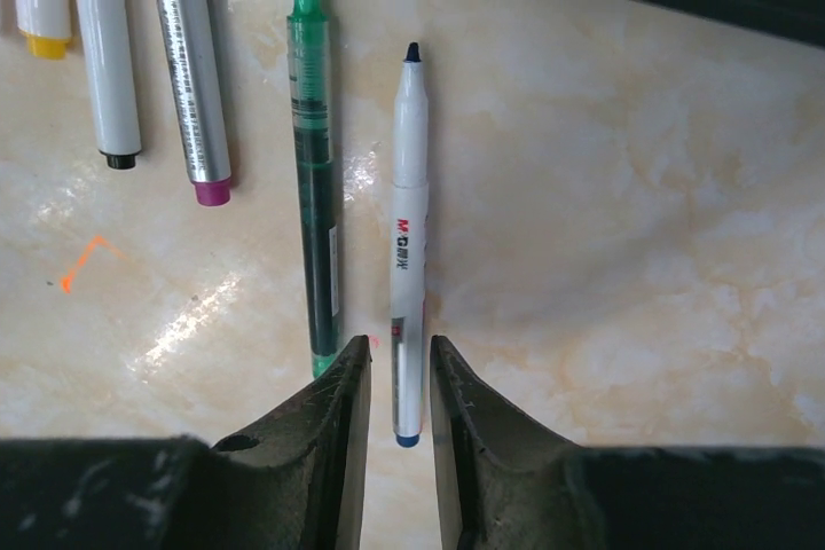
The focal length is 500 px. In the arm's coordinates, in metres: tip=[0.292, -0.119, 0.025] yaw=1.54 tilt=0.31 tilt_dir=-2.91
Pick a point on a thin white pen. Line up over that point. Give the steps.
Thin white pen: at (408, 232)
Where the gripper would land: (402, 336)
Offset right in the picture ≈ 0.001 m
Offset up in the picture ≈ 0.036 m
Picture right, in the arm's axes = (cos(yaw), sin(yaw)) = (cos(1.54), sin(1.54)) = (0.031, 1.000)
Picture up, in the arm's axes = (-sin(yaw), cos(yaw)) = (-1.000, 0.031)
Move = offset right × picture right + offset up × picture up = 0.001 × (0.031, 1.000) + 0.036 × (-1.000, 0.031) = (-0.036, 0.002) m
New position = tip + move = (0.292, -0.119) + (-0.036, 0.002) = (0.256, -0.117) m
Length of the move = √((-0.036)² + 0.002²) = 0.036 m
Lined up before the move (within 0.02 m)? 0.036 ≥ 0.02, so no
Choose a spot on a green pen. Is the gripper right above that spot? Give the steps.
Green pen: at (307, 22)
Where the gripper would land: (402, 336)
Offset right in the picture ≈ -0.021 m
Offset up in the picture ≈ 0.087 m
Picture right, in the arm's axes = (cos(yaw), sin(yaw)) = (cos(1.54), sin(1.54)) = (0.031, 1.000)
Picture up, in the arm's axes = (-sin(yaw), cos(yaw)) = (-1.000, 0.031)
Move = offset right × picture right + offset up × picture up = -0.021 × (0.031, 1.000) + 0.087 × (-1.000, 0.031) = (-0.088, -0.018) m
New position = tip + move = (0.292, -0.119) + (-0.088, -0.018) = (0.204, -0.137) m
Length of the move = √((-0.088)² + (-0.018)²) = 0.090 m
Lined up (within 0.02 m)? 0.090 ≥ 0.02, so no
